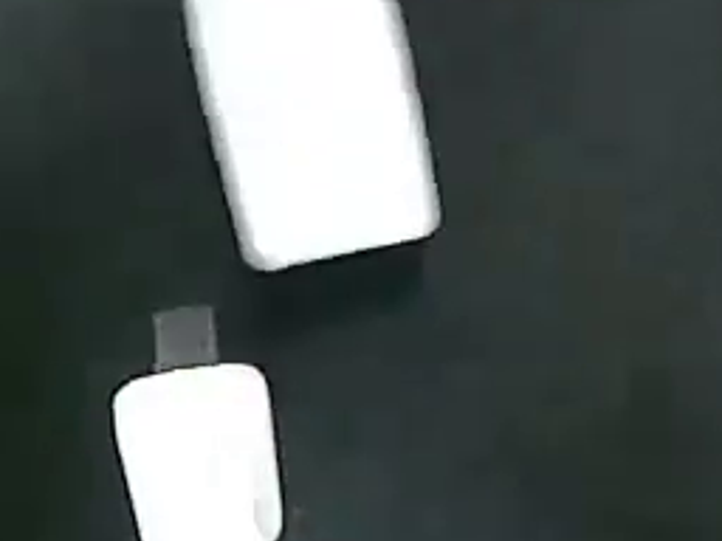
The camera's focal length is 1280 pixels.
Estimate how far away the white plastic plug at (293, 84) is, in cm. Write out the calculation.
True size ~ 3.5 cm
Endpoints: (205, 104), (409, 59)
Size in the image = sqrt((409 - 205)**2 + (104 - 59)**2) = 209 px
Distance from the camera = focal length * true size / size in the image = 1280 * 3.5 / 209 = 21.4 cm
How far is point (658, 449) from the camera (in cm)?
23.5
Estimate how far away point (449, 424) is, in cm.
23.5
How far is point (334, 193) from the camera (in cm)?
21.3
